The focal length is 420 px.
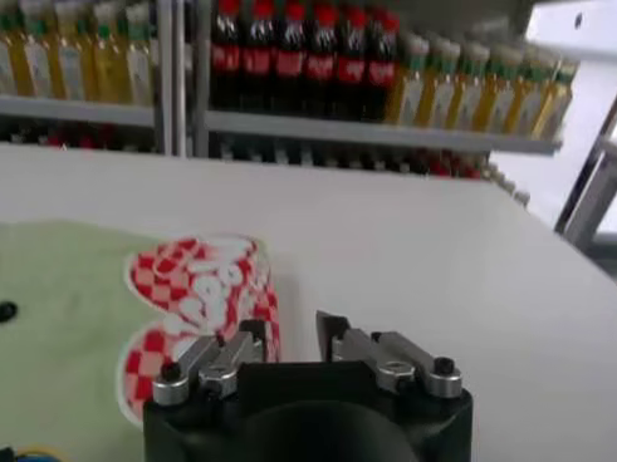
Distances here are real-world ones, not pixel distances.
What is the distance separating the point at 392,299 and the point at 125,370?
202 millimetres

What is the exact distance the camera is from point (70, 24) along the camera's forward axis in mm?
849

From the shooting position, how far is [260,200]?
1.442 feet

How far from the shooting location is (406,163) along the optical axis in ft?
3.964

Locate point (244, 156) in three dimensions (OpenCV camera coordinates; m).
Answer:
(-0.181, -0.208, 1.160)

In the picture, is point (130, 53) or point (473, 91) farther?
point (473, 91)

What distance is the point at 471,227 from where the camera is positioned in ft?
1.480

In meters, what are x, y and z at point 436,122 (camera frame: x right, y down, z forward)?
(0.306, -0.260, 1.022)

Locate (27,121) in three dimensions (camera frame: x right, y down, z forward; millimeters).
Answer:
(-789, -308, 1117)

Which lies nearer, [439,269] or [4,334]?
[4,334]

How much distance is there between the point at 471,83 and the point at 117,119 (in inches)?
32.21

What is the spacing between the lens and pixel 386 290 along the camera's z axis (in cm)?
33.6

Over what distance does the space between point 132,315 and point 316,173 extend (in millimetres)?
328

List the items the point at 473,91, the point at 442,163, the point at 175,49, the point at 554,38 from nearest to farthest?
the point at 175,49 → the point at 473,91 → the point at 442,163 → the point at 554,38

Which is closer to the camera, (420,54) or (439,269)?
(439,269)

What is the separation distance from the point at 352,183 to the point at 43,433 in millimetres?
399

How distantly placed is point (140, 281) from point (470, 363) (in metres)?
0.222

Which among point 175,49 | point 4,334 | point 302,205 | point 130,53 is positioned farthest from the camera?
point 130,53

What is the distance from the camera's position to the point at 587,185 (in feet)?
3.311

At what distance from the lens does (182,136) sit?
0.871 m

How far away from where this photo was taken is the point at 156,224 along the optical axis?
1.221ft

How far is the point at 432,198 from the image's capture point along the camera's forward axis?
1.651 ft

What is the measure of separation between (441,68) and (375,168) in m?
0.310
